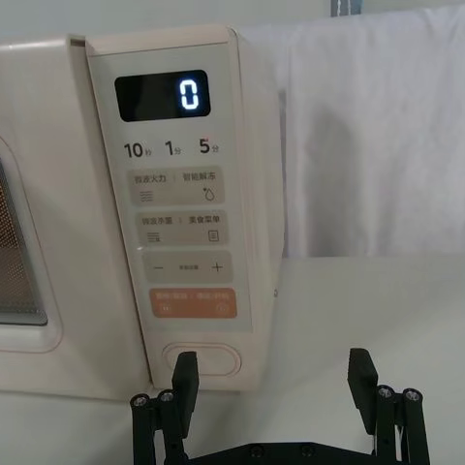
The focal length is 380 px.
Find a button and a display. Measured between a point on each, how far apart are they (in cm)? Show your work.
Button: at (218, 358), depth: about 26.8 cm
Display: at (169, 96), depth: about 20.6 cm
Offset across the image: about 16.4 cm
Depth offset = 26.8 - 20.6 = 6.2 cm
Straight-line distance = sqrt(offset across the image^2 + depth offset^2) = sqrt(16.4^2 + 6.2^2) = 17.5 cm
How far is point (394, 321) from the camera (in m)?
0.371
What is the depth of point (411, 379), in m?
0.298
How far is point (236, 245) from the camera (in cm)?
23.5
